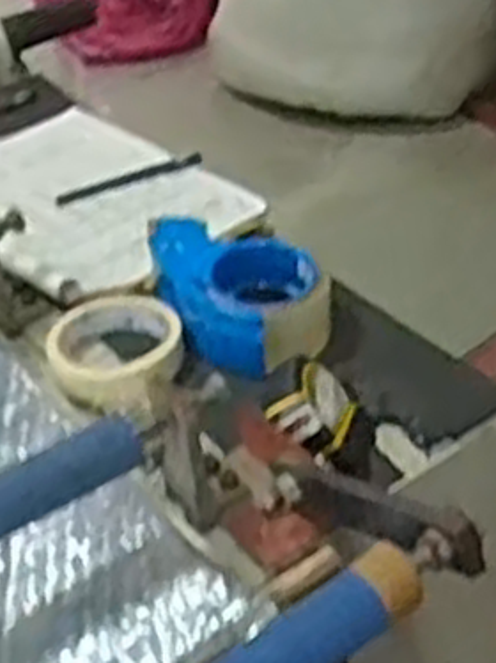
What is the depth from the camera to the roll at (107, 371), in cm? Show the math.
Edge pixels: (44, 351), (184, 351)
True span across the view ≈ 10.2 cm
Apparent span = 184 - 44 = 140 px
Focal length ≈ 1240 px
Depth = focal length × true span / apparent span = 1240 × 10.2 / 140 = 90.3 cm
